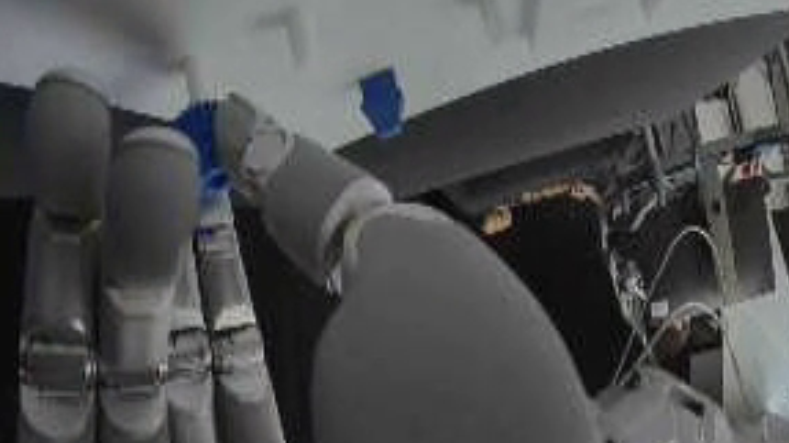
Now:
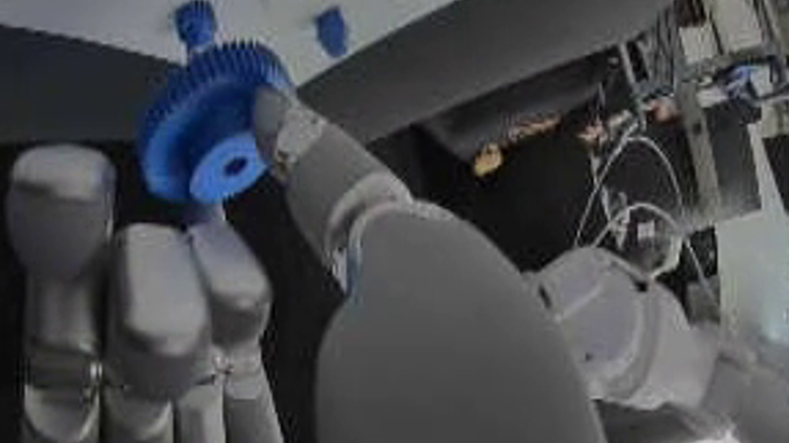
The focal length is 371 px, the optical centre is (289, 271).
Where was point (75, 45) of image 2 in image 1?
[25, 93]
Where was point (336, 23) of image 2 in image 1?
[391, 90]
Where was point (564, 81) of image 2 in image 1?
[584, 146]
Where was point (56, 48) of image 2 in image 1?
out of view
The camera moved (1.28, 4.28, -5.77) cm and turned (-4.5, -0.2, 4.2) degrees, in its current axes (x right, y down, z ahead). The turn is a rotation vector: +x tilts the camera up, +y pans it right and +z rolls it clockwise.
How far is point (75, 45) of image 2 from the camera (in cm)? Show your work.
Match in image 1: (25, 93)
Lens distortion: too large to triangulate
Depth by eye ≈ 16.5 cm
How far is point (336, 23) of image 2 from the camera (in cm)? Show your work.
Match in image 1: (391, 90)
Lens distortion: too large to triangulate
Depth by eye ≈ 21.4 cm
